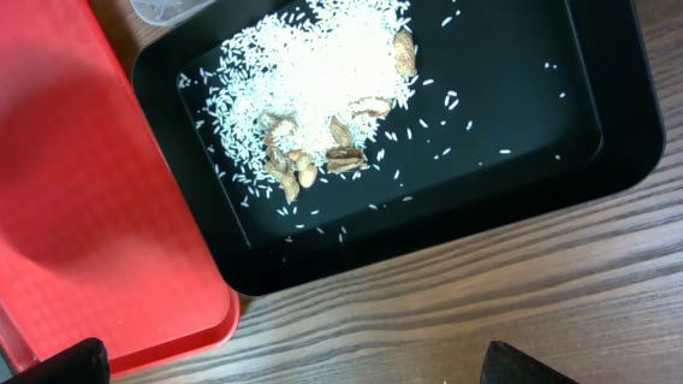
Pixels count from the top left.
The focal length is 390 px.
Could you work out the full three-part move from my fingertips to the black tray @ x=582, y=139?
17.3 centimeters right, 1.7 centimeters up, 16.1 centimeters forward.
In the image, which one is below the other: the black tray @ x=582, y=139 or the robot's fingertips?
The robot's fingertips.
